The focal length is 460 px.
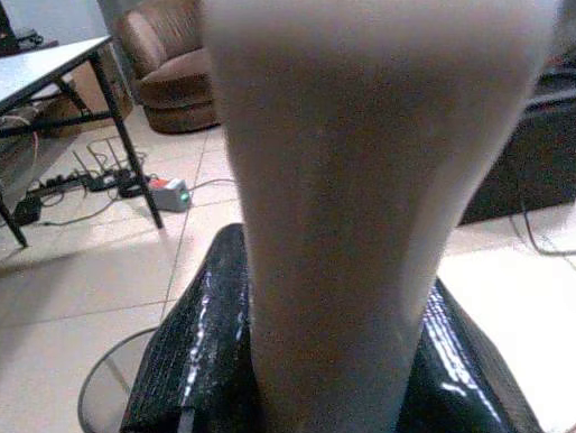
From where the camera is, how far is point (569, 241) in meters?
1.158

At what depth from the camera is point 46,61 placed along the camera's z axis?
3.591 ft

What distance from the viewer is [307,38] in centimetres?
5.3

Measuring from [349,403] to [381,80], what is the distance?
3.9cm

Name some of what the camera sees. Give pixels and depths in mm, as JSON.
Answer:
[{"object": "pale dustpan handle", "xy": [356, 163], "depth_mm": 56}]

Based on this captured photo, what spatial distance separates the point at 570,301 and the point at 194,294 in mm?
1149

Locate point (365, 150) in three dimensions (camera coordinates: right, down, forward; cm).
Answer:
(0.9, -0.8, 5.6)

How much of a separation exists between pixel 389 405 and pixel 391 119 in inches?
1.38

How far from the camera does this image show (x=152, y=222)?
5.181 ft

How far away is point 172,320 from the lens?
6.7 centimetres

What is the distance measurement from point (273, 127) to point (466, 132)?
0.024m

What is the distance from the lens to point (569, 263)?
110.0cm

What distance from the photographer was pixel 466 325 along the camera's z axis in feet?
0.224

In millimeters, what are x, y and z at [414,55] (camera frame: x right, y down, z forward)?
(14, -19, 53)

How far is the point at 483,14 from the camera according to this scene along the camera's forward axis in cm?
5.3
